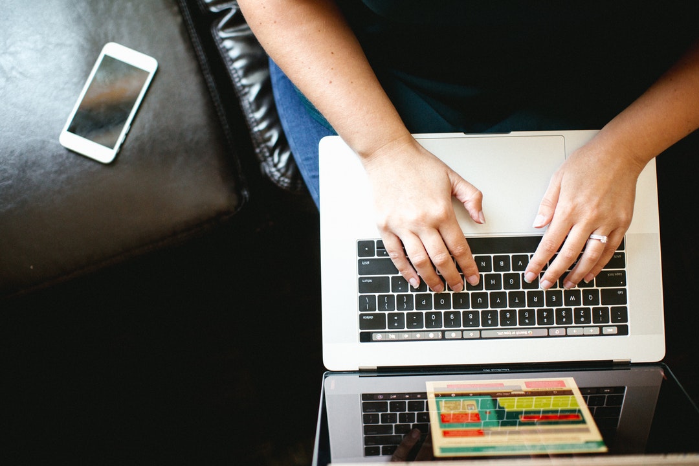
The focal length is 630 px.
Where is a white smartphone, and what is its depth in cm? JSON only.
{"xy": [107, 102], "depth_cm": 72.2}
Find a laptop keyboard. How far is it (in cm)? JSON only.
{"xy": [487, 299], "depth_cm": 62.3}
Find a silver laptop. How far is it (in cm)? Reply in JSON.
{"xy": [501, 259], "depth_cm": 62.1}
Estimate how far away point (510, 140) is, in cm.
62.7
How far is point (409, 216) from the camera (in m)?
0.60
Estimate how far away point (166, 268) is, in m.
0.94
